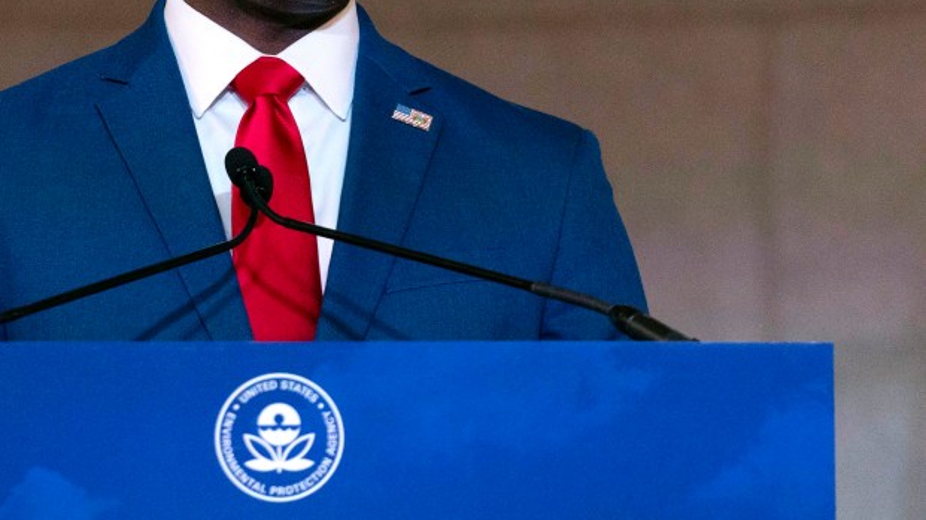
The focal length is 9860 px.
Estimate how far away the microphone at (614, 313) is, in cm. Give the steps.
Edges: (226, 156), (677, 340)
Real size across the line of sight ≈ 28.6 cm
Apparent size = √((677 - 226)² + (340 - 156)²) = 487 px
Distance = focal length × real size / apparent size = 9860 × 28.6 / 487 = 579.0 cm
